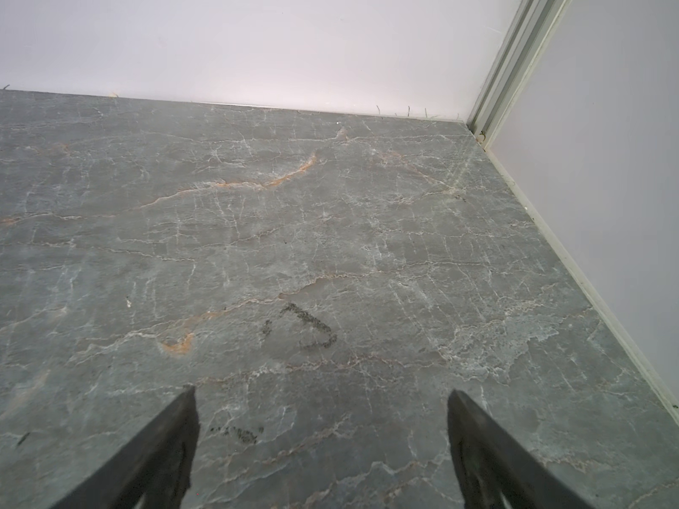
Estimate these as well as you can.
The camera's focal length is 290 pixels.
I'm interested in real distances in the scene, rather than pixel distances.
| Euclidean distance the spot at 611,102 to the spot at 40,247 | 0.507 m |
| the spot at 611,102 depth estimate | 0.286 m |
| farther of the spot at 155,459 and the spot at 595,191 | The spot at 595,191 |
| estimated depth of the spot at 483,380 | 0.189 m |
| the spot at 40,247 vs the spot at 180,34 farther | The spot at 180,34 |
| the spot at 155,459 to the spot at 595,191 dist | 0.392 m |
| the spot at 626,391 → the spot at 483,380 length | 0.096 m |
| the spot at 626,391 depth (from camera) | 0.200 m |
